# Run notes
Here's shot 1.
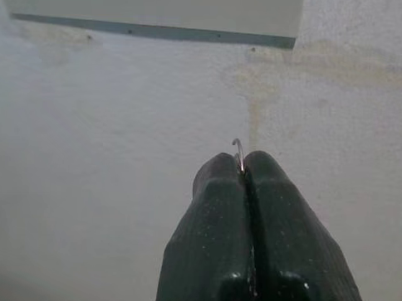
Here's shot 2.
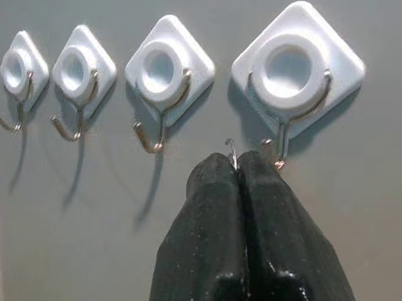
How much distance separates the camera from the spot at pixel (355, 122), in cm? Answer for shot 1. 30.6 cm
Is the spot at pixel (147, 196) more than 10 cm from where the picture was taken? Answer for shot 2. yes
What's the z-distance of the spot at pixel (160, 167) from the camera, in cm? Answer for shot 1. 40.9 cm
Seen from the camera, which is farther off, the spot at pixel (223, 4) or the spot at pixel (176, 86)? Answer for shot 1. the spot at pixel (176, 86)
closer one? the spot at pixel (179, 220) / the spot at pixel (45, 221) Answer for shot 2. the spot at pixel (179, 220)
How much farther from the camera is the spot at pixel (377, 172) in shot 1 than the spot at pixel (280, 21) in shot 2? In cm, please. 20.1 cm
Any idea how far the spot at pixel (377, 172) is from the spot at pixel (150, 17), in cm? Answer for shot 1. 26.3 cm
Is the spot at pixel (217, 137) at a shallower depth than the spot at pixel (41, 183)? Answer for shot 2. yes
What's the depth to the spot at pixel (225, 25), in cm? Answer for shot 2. 14.1 cm
